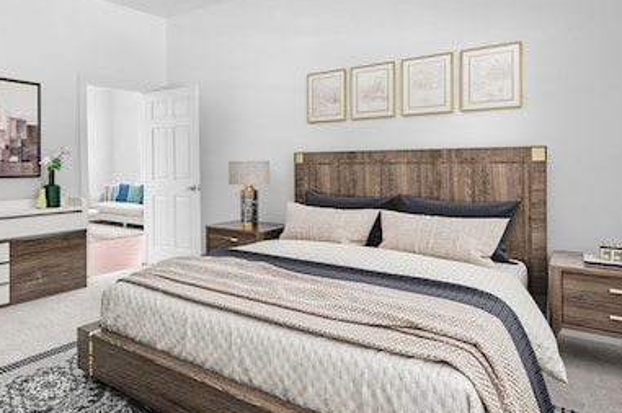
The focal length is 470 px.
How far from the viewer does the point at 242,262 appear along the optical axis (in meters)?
2.69

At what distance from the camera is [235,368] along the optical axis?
1872mm

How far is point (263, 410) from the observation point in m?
1.70

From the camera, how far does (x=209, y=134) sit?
5.00 meters

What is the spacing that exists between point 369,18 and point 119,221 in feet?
19.6

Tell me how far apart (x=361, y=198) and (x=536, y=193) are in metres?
1.21

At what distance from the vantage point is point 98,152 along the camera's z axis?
9.08 m

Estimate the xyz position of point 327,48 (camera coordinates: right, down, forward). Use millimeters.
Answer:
(130, -1423, 4167)

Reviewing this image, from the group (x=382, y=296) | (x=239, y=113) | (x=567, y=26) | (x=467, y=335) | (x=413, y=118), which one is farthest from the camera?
(x=239, y=113)

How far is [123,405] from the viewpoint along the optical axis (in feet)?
7.21

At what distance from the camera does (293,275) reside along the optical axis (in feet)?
7.89

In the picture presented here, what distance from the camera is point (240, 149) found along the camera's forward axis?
15.6 feet

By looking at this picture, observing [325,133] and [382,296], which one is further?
[325,133]

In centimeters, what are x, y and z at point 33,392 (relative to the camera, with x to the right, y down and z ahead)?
(-140, 94, 227)

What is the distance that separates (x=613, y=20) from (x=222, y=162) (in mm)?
3434

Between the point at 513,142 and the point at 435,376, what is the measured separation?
237 centimetres

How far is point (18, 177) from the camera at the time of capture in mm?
3966

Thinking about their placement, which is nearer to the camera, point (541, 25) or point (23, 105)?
point (541, 25)

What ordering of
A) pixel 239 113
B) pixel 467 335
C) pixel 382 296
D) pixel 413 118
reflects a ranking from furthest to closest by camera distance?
pixel 239 113, pixel 413 118, pixel 382 296, pixel 467 335

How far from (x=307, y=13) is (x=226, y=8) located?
1051 millimetres

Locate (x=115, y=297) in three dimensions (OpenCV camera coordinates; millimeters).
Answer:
(-1001, 463, 2308)

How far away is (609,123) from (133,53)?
438cm
